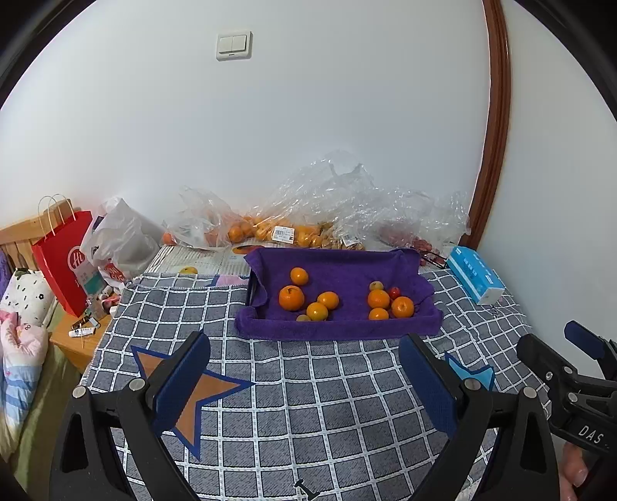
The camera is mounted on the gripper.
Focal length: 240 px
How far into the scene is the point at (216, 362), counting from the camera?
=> About 11.8 inches from the camera.
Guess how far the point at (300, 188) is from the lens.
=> About 21.6 inches from the camera.
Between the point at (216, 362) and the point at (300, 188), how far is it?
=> About 16.7 inches, straight-line.
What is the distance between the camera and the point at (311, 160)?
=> Its depth is about 22.4 inches.
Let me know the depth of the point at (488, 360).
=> Around 12.0 inches.
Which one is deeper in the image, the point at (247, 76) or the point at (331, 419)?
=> My answer is the point at (247, 76).
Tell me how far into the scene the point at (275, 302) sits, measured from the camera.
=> It's 16.1 inches away.
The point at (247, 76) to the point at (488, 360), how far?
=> Around 31.4 inches, point to point.
